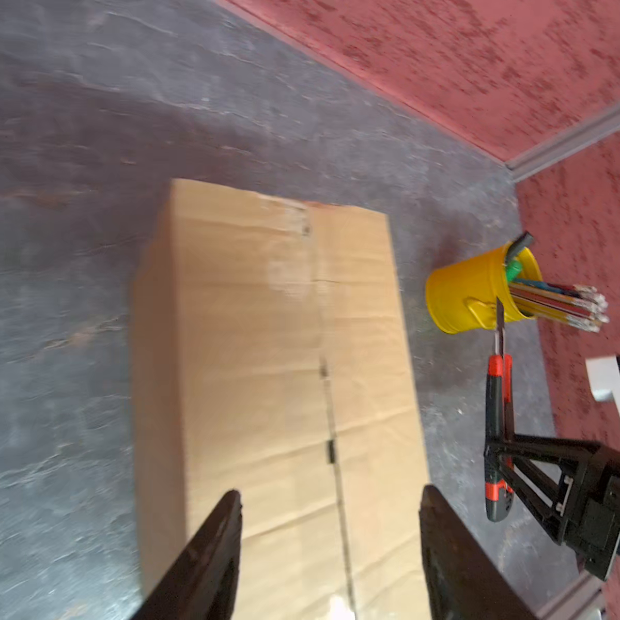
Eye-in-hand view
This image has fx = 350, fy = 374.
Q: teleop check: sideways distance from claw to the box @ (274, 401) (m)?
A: 0.024 to the left
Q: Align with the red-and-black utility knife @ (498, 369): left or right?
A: right
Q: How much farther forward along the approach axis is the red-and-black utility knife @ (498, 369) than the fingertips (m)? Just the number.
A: 0.199
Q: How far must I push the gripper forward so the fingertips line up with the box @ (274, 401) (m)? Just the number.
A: 0.062
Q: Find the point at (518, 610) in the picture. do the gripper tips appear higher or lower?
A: higher
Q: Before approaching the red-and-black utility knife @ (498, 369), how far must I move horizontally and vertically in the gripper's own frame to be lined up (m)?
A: 0.157 to the right, 0.103 down
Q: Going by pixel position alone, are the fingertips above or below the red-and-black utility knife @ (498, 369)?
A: below
